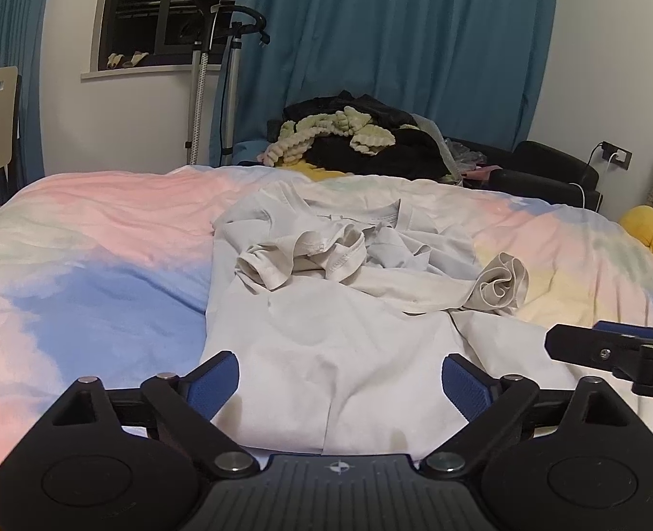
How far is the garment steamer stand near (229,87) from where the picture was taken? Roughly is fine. 114 centimeters
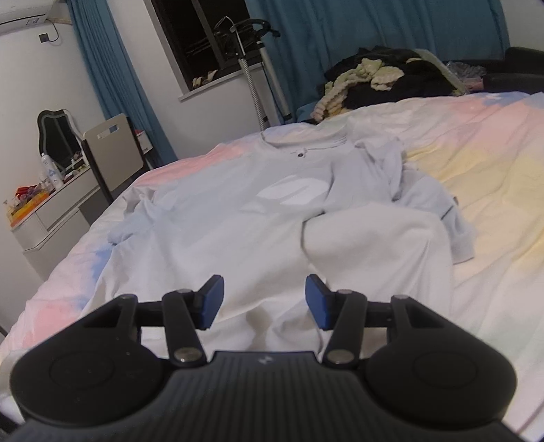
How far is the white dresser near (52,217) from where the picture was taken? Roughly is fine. 94 centimeters
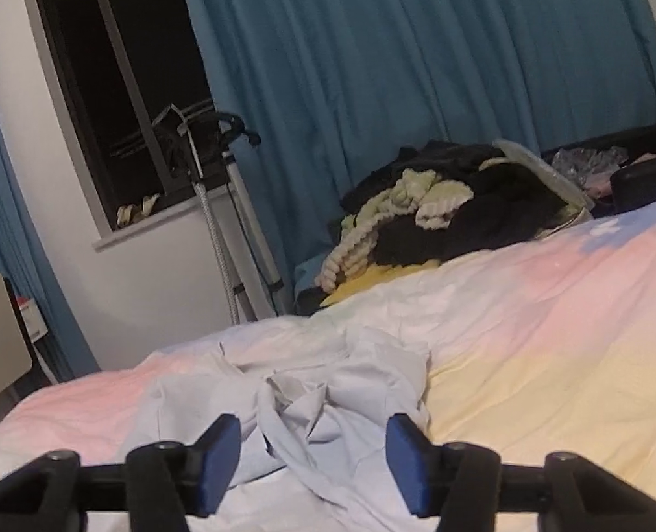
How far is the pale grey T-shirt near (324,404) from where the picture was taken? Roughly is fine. 45 centimeters
